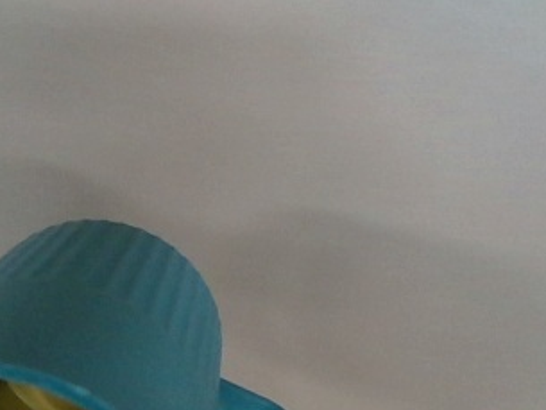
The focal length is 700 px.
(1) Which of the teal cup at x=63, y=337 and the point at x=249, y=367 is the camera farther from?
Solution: the point at x=249, y=367
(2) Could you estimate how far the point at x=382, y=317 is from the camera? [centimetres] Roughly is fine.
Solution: roughly 31 centimetres
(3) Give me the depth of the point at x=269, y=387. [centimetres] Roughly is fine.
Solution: roughly 32 centimetres
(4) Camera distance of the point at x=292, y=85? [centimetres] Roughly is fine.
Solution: roughly 28 centimetres
